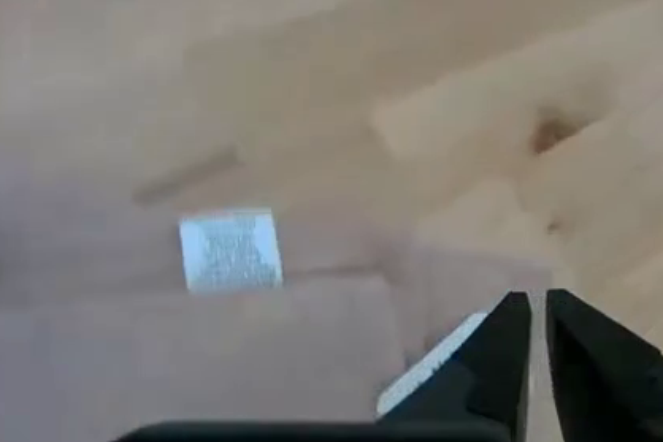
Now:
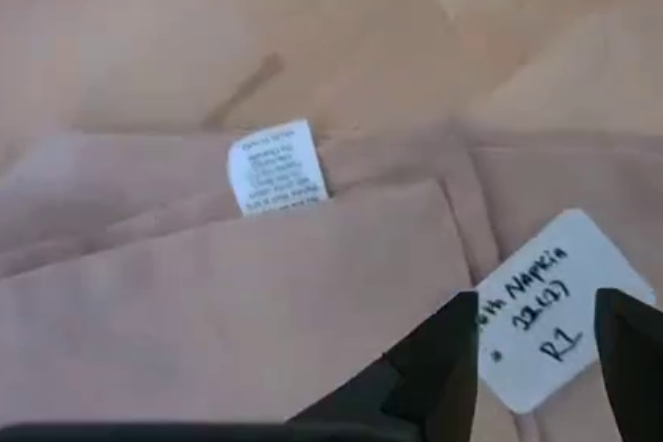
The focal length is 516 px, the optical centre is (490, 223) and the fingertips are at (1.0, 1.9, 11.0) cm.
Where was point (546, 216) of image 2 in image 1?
[460, 317]
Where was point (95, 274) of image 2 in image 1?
out of view
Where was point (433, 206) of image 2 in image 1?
[379, 298]
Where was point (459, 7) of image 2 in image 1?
[404, 156]
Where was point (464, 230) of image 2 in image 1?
[400, 321]
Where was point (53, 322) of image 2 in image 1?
out of view
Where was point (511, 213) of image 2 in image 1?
[434, 312]
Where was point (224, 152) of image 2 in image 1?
[173, 225]
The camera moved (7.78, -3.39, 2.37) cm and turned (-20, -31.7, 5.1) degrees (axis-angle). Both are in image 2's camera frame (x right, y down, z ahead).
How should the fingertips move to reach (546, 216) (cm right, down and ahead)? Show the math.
Match in image 1: (460, 317)
Lens distortion: small
Without the rotation = (460, 317) rotated by (20, 31.7, -5.1) degrees = (773, 119)
Parallax in x = 773 - 546 = 227 px
Pixels from centre = 773 - 490 = 283 px
Depth = (focal length * move right - pixels from centre * move ahead) / parallax = (516 * 7.78 - 283 * 2.37) / 227 = (4014.48 - 670.71) / 227 = 3343.77 / 227 = 14.7 cm
Right of the camera = (x - centre x) * depth / focal length = (546 - 490) * 14.7 / 516 = 1.6 cm
Down from the camera = (y - centre y) * depth / focal length = (216 - 223) * 14.7 / 516 = -0.2 cm
Offset = (right, down, depth) - fingertips = (1.6, -0.2, 14.7) - (1.0, 1.9, 11.0) = (0.6, -2.1, 3.7) cm
Is that point where the fingertips would close? no
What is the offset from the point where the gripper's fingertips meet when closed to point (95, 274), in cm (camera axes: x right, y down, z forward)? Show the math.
Match in image 1: out of view, so can't triangulate
Depth by eye: about 16.7 cm
Right of the camera: about -13.0 cm
Down from the camera: about 1.7 cm
Offset = (right, down, depth) - fingertips = (-13.0, 1.7, 16.7) - (1.0, 1.9, 11.0) = (-14.0, -0.2, 5.7) cm
Is that point where the fingertips would close? no
